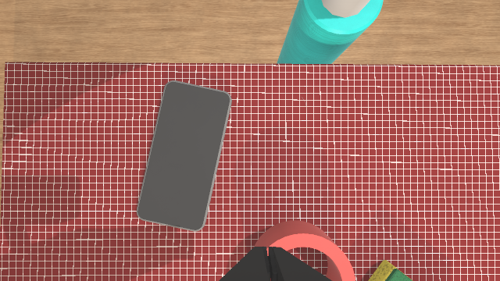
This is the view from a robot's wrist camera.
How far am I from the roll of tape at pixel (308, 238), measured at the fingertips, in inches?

about 5 inches

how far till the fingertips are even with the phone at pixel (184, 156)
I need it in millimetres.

about 149 millimetres

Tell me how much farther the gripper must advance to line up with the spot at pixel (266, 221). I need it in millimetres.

about 157 millimetres

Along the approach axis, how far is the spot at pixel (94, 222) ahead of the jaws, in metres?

about 0.15 metres

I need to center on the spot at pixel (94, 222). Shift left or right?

left

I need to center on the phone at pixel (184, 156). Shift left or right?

left

